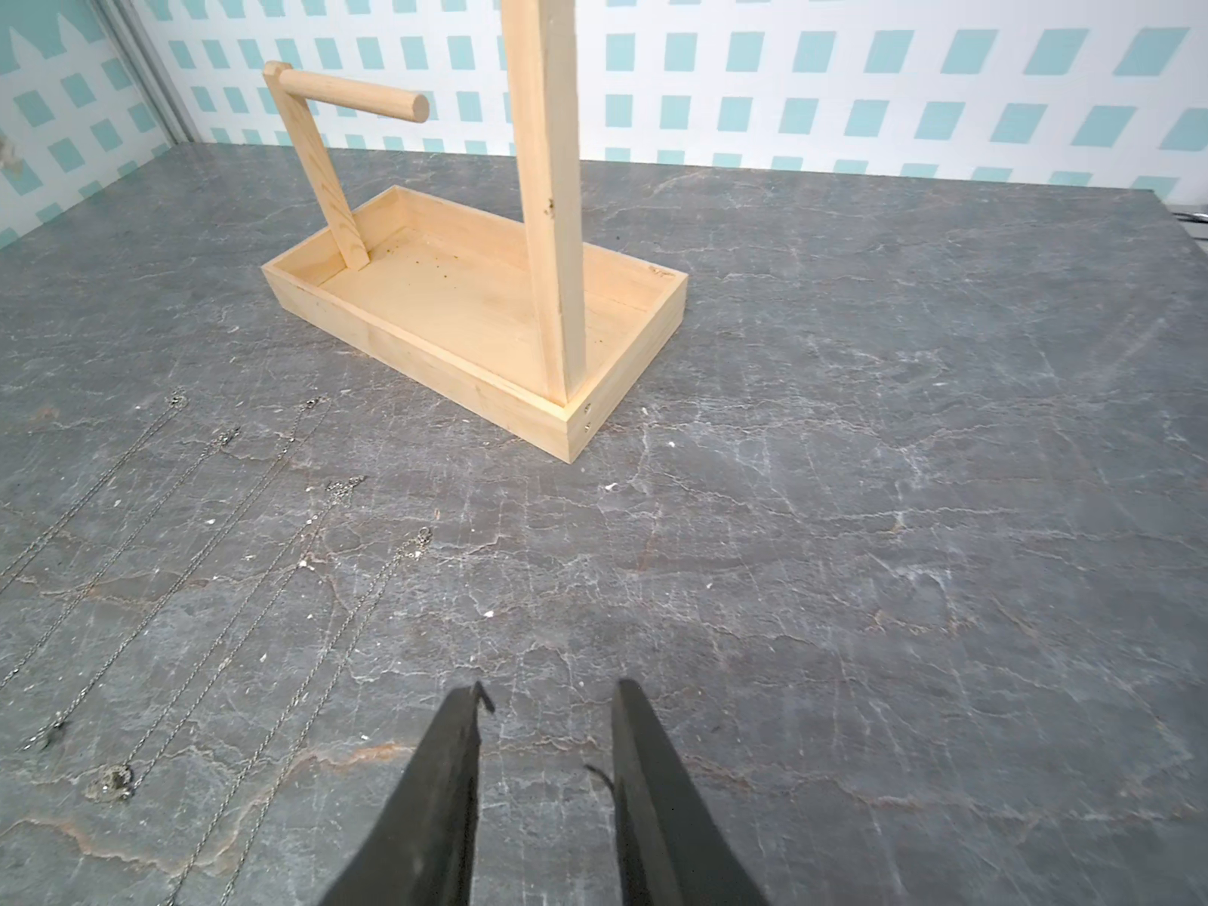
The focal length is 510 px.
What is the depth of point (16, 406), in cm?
39.0
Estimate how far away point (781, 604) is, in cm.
24.5
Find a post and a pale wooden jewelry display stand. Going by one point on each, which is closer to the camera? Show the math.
Post: at (557, 127), depth ≈ 19.8 cm
Pale wooden jewelry display stand: at (487, 344), depth ≈ 38.5 cm
Depths: 19.8 < 38.5
Closer: post
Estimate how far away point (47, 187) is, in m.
0.623
